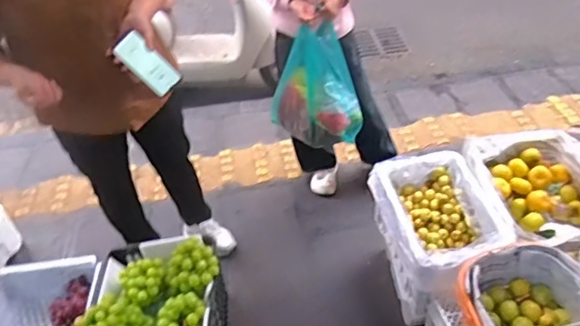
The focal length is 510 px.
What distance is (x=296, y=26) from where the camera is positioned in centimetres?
165.3

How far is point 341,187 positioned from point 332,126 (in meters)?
0.529

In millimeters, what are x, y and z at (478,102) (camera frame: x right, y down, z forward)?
(996, -319, 2621)

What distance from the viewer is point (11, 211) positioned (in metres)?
2.282

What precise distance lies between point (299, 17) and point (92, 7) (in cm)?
66.1

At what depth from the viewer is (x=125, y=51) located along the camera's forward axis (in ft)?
4.071

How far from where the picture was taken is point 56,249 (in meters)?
2.257

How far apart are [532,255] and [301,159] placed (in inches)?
45.75

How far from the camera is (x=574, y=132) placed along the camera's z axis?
229.2 centimetres

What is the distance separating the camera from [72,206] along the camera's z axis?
2.299 metres

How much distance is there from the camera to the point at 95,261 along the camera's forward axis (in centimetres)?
169.0

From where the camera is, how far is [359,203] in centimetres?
201.3

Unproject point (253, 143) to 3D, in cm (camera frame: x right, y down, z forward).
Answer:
(-17.8, -9.8, 253.4)

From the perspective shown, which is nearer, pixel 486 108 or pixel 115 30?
pixel 115 30

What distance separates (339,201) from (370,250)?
0.281 m

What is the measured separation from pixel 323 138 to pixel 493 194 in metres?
0.603

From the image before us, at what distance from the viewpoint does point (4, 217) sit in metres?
2.107

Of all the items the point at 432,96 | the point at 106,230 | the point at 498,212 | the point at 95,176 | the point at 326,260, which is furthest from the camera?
the point at 432,96

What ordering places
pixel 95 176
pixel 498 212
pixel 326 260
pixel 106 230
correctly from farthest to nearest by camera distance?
pixel 106 230, pixel 326 260, pixel 95 176, pixel 498 212

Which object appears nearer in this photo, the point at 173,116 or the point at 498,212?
the point at 498,212

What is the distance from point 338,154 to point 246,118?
1.643 ft

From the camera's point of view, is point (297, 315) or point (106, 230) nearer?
point (297, 315)

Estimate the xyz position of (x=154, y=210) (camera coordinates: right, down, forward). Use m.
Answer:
(-0.578, 0.205, 2.241)
